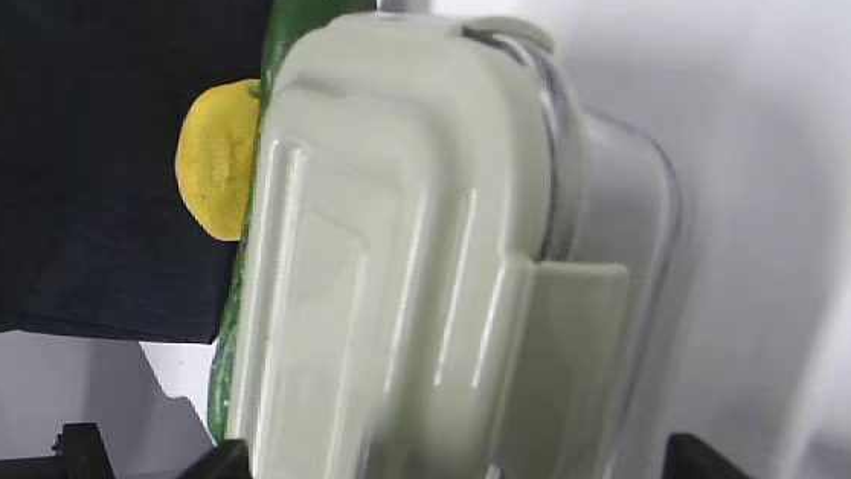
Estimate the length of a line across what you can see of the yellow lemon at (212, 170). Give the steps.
True size ≈ 5.5 cm
Endpoints: (206, 230), (222, 86)
Apparent size = √((222 - 206)² + (230 - 86)²) = 145 px
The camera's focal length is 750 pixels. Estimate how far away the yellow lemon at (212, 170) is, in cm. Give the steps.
Depth = focal length × true size / apparent size = 750 × 5.5 / 145 = 28.4 cm
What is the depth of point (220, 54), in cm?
30.6
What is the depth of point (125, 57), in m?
0.29
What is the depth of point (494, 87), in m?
0.11
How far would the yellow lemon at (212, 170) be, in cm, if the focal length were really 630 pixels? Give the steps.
Depth = focal length × true size / apparent size = 630 × 5.5 / 145 = 23.9 cm
